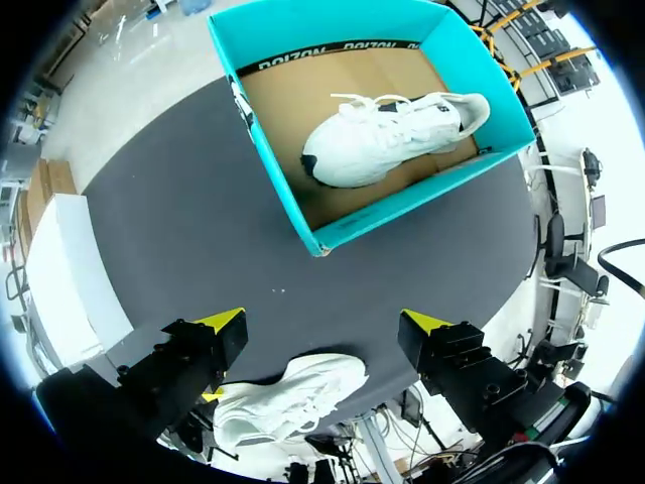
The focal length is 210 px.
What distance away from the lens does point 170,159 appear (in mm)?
252

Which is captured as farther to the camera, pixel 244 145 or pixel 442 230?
pixel 442 230

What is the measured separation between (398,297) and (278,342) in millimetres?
209

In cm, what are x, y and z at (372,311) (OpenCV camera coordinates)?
(7.8, 11.9, 32.7)

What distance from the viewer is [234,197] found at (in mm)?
277

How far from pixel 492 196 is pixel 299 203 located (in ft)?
1.35

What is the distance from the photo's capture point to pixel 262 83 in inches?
10.18

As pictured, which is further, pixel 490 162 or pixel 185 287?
pixel 185 287

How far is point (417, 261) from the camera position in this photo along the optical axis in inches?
13.11

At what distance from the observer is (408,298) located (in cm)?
33.7

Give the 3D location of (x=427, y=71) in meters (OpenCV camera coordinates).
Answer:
(0.214, -0.345, 0.302)

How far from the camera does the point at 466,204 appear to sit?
0.34 m

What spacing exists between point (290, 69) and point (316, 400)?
511 millimetres

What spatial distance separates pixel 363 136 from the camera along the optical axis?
223 mm

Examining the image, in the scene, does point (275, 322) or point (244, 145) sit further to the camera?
point (275, 322)

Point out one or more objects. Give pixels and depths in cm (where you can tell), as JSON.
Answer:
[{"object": "teal box", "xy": [333, 24]}, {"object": "shoe", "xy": [293, 398], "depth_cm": 24.2}, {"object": "bare bench", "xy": [203, 202], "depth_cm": 26.9}, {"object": "white box", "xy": [66, 273]}]

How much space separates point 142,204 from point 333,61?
1.303 feet

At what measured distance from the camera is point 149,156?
24.3cm
